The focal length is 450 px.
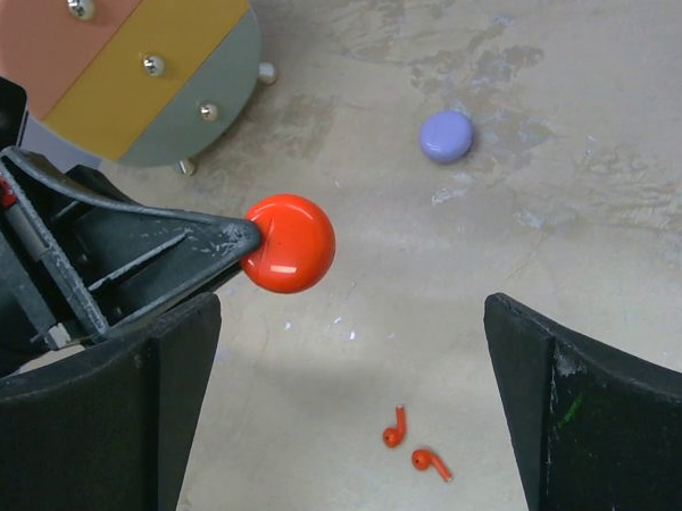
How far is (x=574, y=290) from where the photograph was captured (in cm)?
33.2

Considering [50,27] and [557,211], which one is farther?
[50,27]

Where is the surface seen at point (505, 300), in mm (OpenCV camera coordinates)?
(50, 14, 133)

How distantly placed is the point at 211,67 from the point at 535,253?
1.225ft

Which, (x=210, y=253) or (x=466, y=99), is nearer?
(x=210, y=253)

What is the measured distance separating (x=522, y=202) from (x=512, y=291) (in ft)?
0.251

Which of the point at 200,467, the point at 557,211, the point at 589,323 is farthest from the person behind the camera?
the point at 200,467

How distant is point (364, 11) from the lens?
0.519 m

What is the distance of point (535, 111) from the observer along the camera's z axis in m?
0.387

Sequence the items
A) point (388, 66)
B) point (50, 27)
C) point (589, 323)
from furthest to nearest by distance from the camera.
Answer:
point (388, 66)
point (50, 27)
point (589, 323)

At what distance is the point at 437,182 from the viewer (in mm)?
411

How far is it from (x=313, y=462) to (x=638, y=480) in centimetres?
35.6

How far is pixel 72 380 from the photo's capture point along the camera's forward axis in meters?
0.078

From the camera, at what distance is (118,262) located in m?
0.214

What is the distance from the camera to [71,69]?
1.323 ft

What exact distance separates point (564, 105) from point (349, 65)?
0.783 ft

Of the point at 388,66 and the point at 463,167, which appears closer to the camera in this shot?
the point at 463,167

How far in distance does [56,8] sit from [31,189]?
10.02 inches

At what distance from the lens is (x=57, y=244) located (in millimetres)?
201

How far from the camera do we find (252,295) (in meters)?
0.470

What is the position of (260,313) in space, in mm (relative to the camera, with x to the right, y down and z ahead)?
(-82, 60, 458)

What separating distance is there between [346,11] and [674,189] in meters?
0.403

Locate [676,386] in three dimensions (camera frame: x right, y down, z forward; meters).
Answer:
(0.055, 0.021, 0.070)
